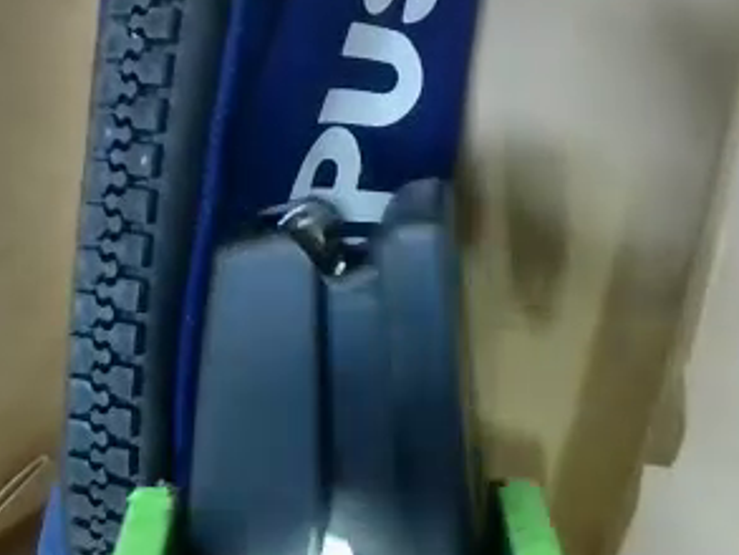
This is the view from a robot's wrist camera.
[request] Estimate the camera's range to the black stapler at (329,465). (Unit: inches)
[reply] I'd estimate 4.9 inches.
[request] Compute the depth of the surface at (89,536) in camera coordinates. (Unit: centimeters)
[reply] 17.2 centimeters from the camera.
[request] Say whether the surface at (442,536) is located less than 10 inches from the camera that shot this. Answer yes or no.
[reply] yes
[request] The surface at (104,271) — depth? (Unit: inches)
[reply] Maybe 6.3 inches.
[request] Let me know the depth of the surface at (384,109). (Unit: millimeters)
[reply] It's 197 millimeters away.
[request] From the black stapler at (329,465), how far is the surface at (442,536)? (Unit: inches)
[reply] It's about 0.7 inches.
